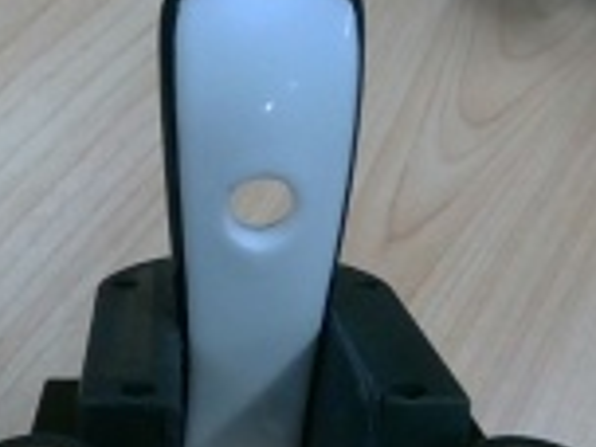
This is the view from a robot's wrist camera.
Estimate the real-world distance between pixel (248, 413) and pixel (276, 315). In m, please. Close to 0.012 m.
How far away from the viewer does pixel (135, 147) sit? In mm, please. Roughly 217 mm from the viewpoint.
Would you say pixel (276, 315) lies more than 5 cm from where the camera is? Yes.
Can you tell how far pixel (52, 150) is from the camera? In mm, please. 210 mm from the camera.
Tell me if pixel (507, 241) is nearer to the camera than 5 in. No.
